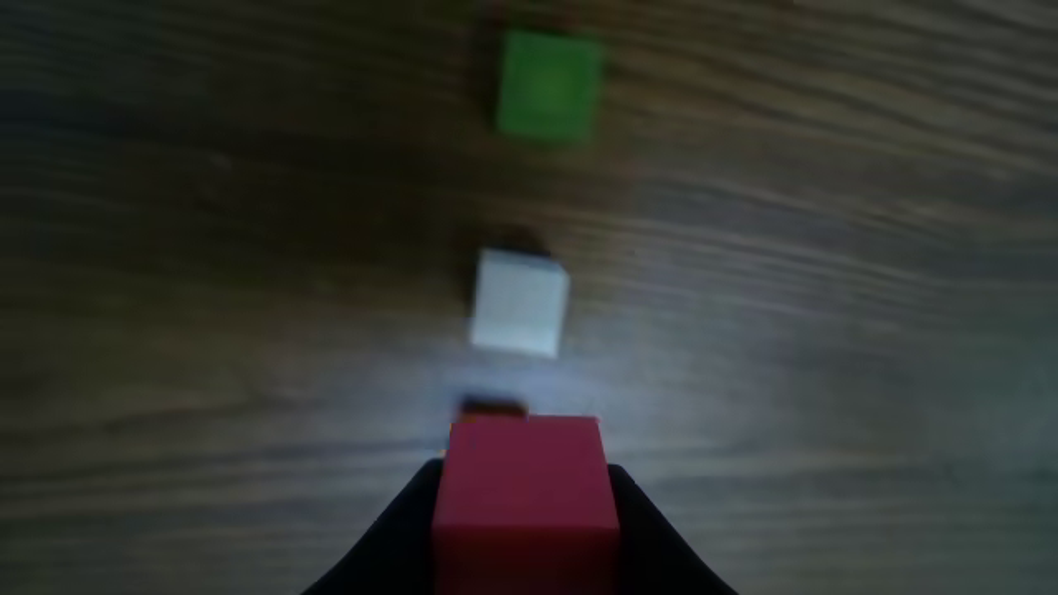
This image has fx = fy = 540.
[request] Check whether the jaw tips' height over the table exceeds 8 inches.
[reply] No.
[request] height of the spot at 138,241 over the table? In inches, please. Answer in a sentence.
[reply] It's 0.0 inches up.
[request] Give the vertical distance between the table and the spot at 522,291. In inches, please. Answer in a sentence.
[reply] It's 0.9 inches up.
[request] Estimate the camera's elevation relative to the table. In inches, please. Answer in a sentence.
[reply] The camera is at 7.1 inches.
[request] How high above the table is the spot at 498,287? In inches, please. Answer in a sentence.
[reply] Its height is 0.9 inches.
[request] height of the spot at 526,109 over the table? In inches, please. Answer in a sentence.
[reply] Its height is 1.1 inches.
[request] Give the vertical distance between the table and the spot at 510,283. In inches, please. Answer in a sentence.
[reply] It's 1.0 inches up.
